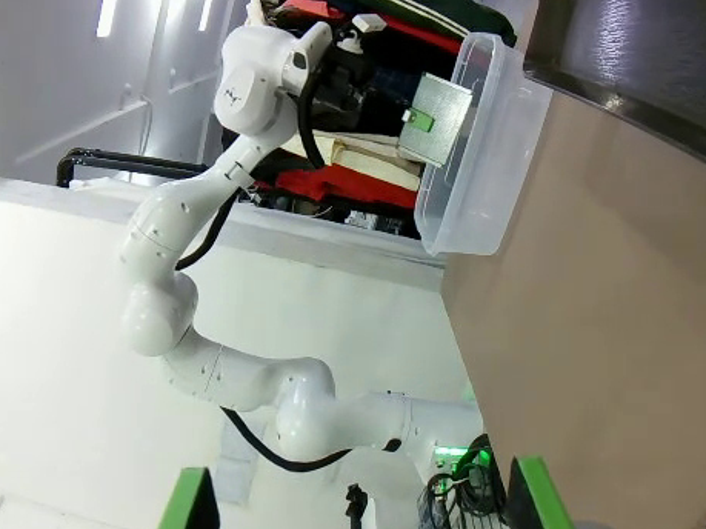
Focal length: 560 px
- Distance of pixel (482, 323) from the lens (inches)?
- 32.2 in
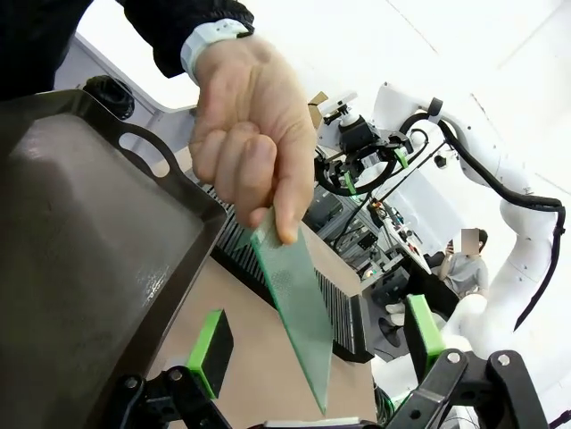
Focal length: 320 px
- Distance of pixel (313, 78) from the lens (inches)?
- 136.9 in
